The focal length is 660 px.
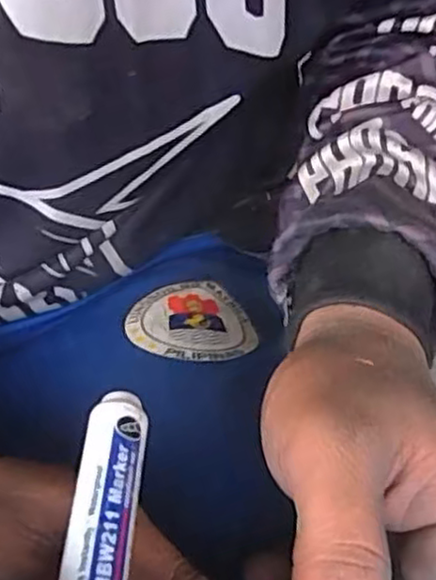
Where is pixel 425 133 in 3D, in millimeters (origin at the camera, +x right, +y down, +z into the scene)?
(79, -57, 256)

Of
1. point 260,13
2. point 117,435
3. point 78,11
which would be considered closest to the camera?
point 117,435

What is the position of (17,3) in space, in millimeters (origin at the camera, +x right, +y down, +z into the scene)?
(-49, -69, 190)

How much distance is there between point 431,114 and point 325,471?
0.161m

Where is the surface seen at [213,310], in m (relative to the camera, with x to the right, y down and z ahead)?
(-0.001, 0.011, 0.309)

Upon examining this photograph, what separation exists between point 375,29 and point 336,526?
0.222m

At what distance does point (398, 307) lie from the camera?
0.210 m

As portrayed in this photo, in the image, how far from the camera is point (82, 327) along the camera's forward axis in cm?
29.9

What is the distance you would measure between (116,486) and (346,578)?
6.0 centimetres

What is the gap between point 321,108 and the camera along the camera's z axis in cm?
28.6

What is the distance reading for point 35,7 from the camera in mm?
191

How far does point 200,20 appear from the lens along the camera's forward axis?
22.1cm

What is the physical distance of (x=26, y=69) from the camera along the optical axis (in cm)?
20.2

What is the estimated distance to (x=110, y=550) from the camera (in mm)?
144

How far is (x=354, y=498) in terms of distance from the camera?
142mm

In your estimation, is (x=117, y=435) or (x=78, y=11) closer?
(x=117, y=435)

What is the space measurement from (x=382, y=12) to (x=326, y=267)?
123 millimetres

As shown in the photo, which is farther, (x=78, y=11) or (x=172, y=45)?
(x=172, y=45)

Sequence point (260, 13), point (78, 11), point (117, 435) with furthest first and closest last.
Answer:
point (260, 13) > point (78, 11) > point (117, 435)

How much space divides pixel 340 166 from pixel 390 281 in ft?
0.223

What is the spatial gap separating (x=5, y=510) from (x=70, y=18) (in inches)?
5.07

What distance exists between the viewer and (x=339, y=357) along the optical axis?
17.9 centimetres
